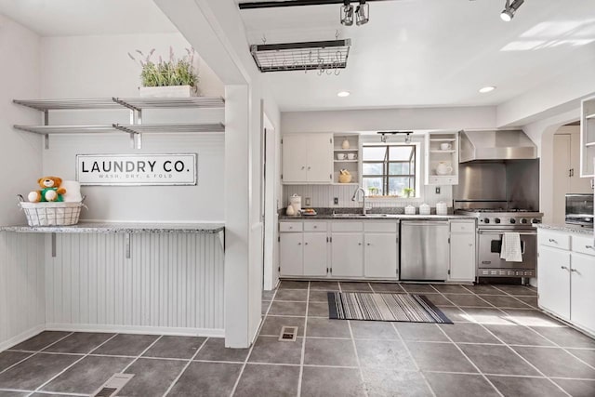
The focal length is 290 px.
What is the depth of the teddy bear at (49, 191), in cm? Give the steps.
Endpoints: (29, 193), (66, 192)
True size: about 28.8 cm
Size in the image = sqrt((66 - 29)^2 + (193 - 192)^2) = 37 px
Depth = focal length * true size / size in the image = 290 * 28.8 / 37 = 225.7 cm
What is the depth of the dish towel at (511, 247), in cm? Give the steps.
Endpoints: (511, 232), (511, 262)
True size: about 39.9 cm
Size in the image = 262 - 232 = 30 px
Depth = focal length * true size / size in the image = 290 * 39.9 / 30 = 385.7 cm
